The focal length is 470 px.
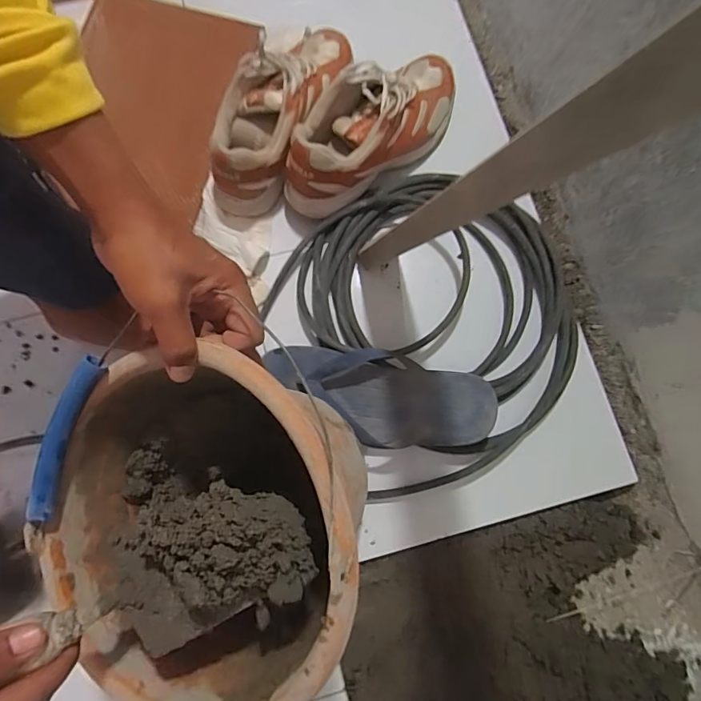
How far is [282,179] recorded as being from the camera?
61.6cm

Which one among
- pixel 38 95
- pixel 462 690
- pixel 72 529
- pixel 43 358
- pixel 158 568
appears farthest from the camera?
pixel 43 358

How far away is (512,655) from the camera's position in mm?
542

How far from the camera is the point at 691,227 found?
1.497ft

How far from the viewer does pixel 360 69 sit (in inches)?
21.88

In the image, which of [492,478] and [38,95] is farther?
[492,478]

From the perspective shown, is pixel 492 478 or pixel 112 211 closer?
pixel 112 211

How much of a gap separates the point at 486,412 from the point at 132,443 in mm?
368

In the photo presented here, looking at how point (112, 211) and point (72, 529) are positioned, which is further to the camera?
point (72, 529)

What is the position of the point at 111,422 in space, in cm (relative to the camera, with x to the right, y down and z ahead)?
(-20.4, 6.1, 40.3)

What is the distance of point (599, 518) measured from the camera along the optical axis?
1.847 ft

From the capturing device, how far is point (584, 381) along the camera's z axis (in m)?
0.604

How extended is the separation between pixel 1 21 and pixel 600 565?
72.5 centimetres

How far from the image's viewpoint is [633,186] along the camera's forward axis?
20.40 inches

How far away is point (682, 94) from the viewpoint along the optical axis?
0.137 metres

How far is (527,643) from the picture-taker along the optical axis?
54.7cm

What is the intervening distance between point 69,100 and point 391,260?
0.406m

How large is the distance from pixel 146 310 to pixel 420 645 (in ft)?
1.589

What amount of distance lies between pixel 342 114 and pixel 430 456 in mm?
440

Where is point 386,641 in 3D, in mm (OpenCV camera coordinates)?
(42, 334, 542)

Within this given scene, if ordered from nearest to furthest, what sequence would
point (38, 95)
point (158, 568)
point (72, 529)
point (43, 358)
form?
1. point (38, 95)
2. point (158, 568)
3. point (72, 529)
4. point (43, 358)

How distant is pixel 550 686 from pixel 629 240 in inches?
20.46

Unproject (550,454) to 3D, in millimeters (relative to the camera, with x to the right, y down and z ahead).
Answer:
(251, 130, 594)
